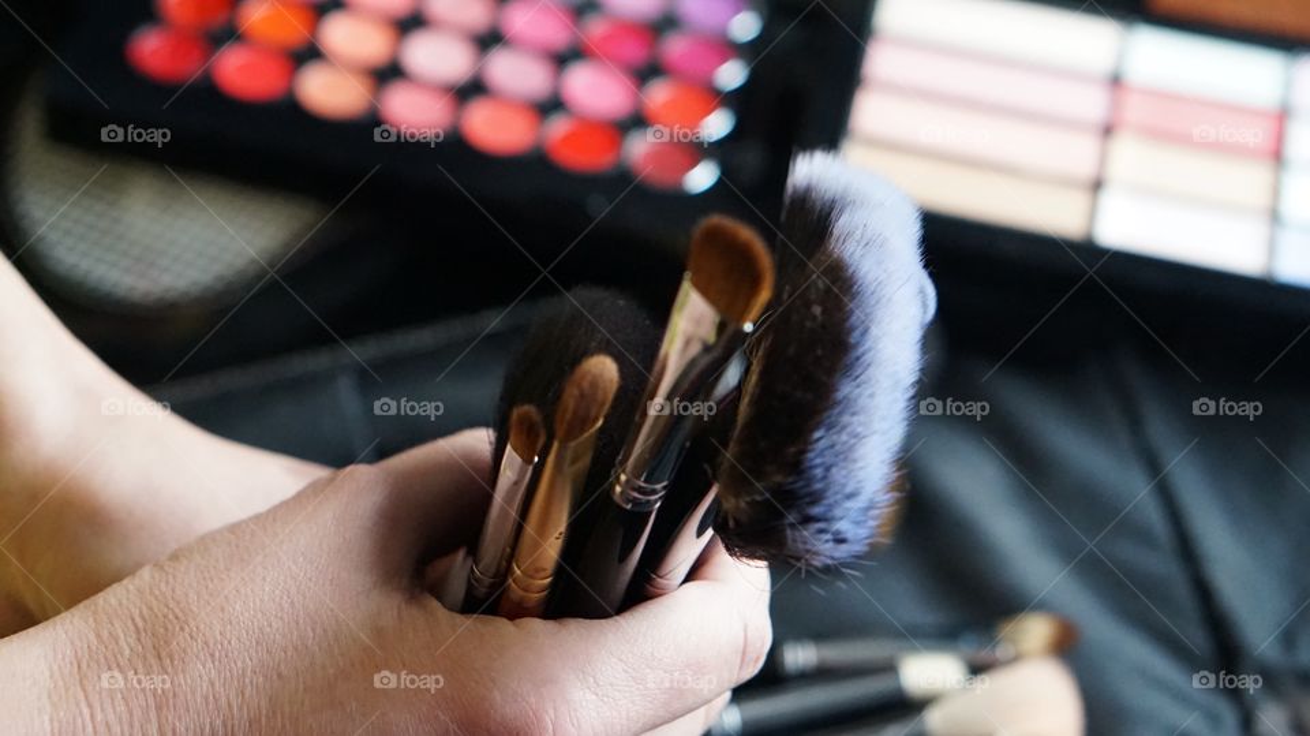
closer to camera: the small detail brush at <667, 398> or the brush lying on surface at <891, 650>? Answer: The small detail brush.
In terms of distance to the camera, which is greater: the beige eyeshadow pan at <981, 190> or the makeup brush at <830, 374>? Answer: The beige eyeshadow pan.
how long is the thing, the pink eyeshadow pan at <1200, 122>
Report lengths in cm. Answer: 4.2 centimeters.
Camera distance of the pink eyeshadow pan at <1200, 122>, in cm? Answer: 48.7 centimeters.
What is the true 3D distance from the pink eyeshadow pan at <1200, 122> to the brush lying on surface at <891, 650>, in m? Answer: 0.164 meters.
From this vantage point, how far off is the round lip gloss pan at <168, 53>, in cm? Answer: 48.6 centimeters.
